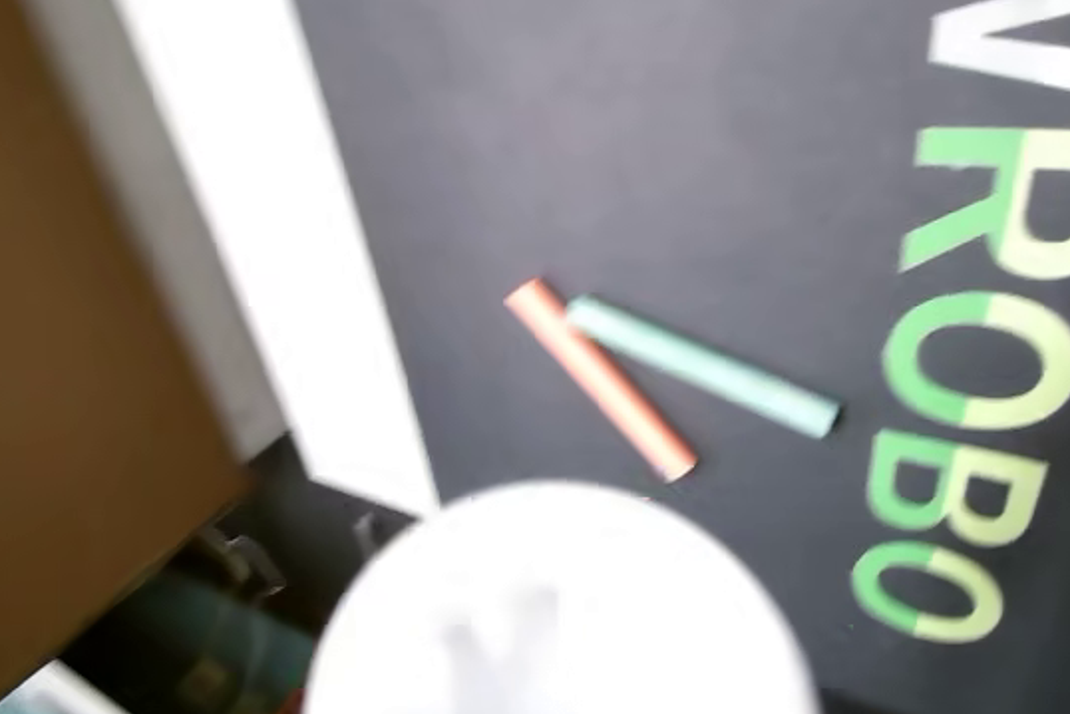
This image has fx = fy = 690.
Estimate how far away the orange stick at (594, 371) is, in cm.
21.7
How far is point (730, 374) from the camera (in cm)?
19.3
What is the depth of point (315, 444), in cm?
33.5
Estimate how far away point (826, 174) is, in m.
0.159
